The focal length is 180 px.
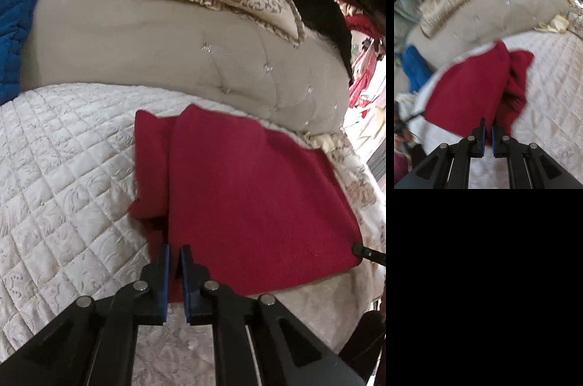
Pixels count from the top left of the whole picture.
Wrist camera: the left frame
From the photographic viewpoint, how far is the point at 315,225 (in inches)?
8.47

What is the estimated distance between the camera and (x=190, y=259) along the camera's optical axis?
0.10 metres

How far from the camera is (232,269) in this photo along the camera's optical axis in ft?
0.47

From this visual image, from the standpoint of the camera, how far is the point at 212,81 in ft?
1.22

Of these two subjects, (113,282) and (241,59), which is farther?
(241,59)

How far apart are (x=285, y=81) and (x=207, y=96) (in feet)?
0.74

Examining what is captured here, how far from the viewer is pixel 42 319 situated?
3.06 inches

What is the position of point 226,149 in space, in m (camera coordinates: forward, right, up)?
(0.215, 0.042, 0.053)

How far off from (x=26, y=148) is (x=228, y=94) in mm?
444

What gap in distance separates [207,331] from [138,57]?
0.48m

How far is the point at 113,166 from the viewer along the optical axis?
0.634 feet

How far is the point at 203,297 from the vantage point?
0.238ft

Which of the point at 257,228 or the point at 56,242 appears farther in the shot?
the point at 257,228

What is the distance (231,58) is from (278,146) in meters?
0.24

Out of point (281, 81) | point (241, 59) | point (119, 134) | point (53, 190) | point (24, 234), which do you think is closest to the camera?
point (24, 234)

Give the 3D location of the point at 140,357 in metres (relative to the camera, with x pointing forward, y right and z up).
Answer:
(0.089, -0.035, -0.122)

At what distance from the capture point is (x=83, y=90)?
28.6 cm
